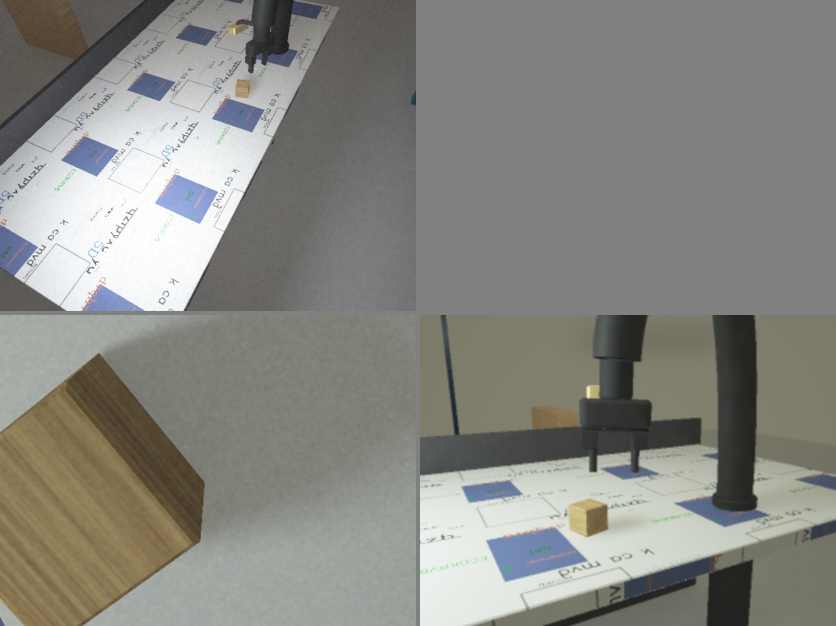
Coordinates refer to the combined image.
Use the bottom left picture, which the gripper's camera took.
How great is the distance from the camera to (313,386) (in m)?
0.213

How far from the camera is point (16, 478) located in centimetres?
17.3

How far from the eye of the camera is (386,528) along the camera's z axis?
0.738 feet

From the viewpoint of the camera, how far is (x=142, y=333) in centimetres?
21.0

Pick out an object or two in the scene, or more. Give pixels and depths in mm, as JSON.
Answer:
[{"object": "block", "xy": [71, 504], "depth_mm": 174}]

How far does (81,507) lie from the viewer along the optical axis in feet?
0.572

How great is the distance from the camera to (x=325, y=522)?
0.737 ft
